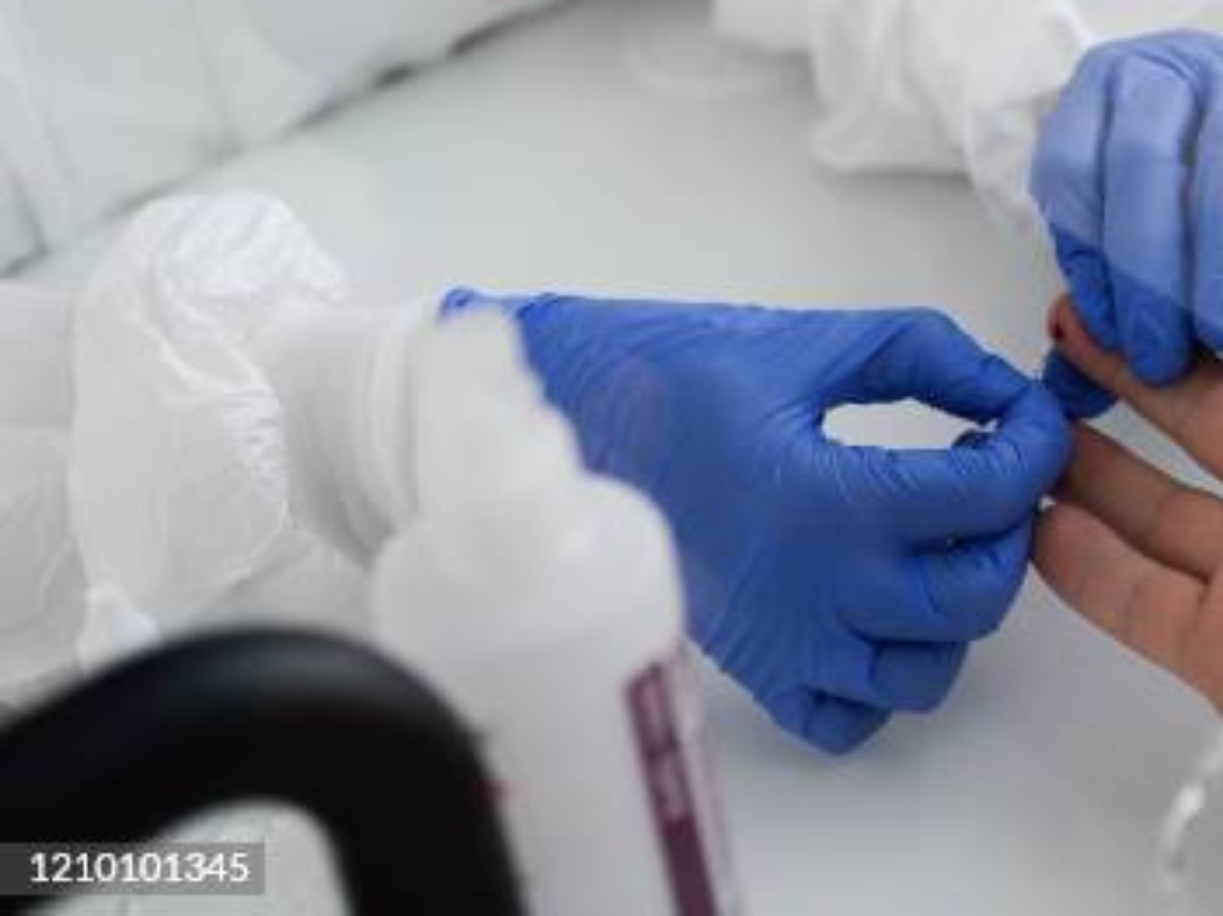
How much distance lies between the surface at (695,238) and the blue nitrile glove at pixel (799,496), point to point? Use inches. 7.5 in
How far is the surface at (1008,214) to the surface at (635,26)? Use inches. 7.0 in
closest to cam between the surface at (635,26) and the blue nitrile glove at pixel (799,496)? the blue nitrile glove at pixel (799,496)
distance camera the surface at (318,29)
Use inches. 41.8 in
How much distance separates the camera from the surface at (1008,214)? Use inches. 39.2 in
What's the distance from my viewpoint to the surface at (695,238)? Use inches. 39.8 in
